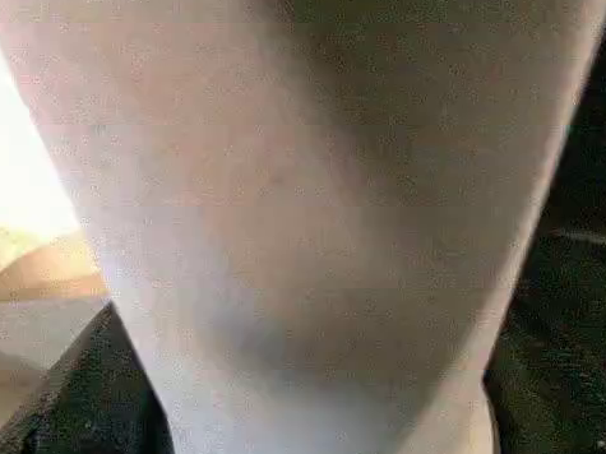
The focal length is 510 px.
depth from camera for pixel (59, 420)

6.1 cm

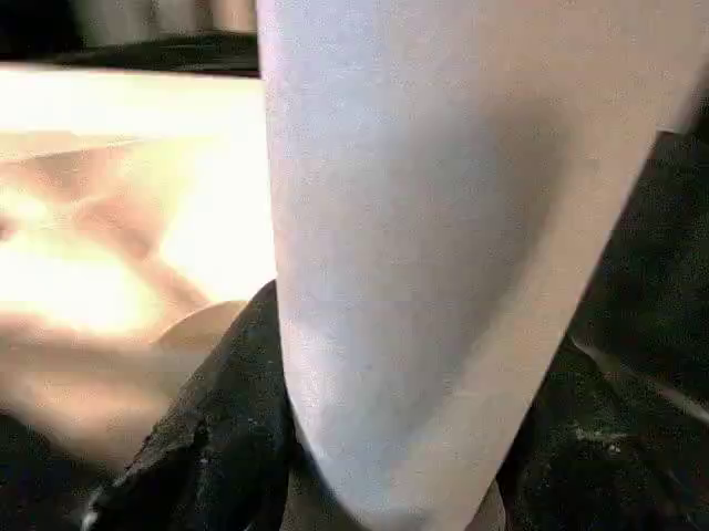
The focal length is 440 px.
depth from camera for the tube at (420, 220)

4.6 cm

